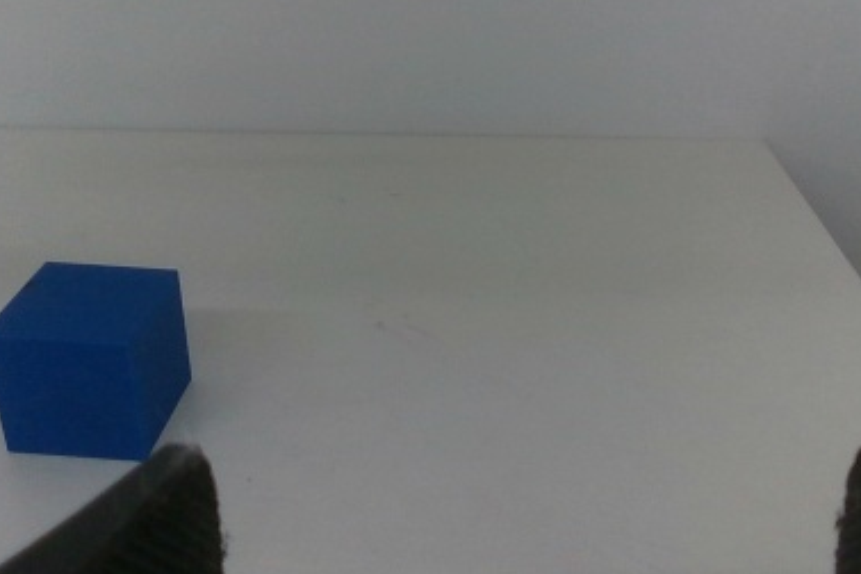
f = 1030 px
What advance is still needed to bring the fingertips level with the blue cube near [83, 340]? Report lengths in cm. 21.3
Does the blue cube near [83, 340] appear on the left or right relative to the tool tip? left
